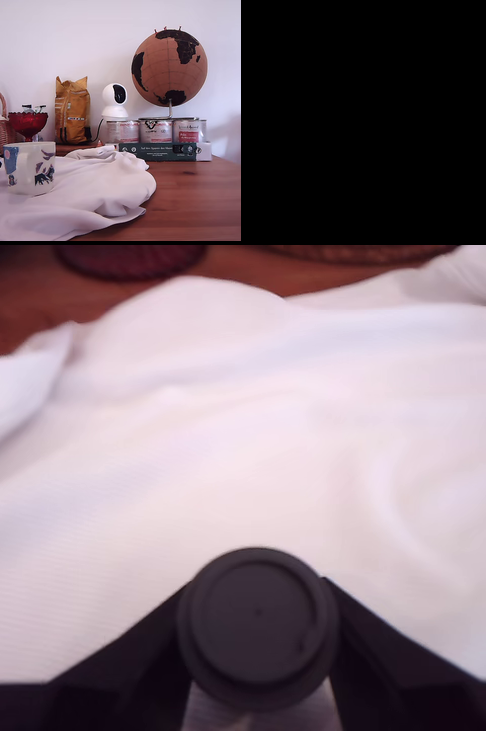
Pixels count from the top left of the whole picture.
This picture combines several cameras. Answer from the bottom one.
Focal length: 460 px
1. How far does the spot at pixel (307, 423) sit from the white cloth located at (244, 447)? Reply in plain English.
Approximately 29 mm.
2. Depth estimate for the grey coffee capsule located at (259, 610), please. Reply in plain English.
The depth is 88 mm.
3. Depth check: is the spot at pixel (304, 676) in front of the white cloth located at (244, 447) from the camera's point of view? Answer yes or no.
Yes.
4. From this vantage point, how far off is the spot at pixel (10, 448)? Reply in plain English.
I'd estimate 158 mm.
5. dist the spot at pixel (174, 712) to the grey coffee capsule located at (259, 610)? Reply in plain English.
It's about 37 mm.
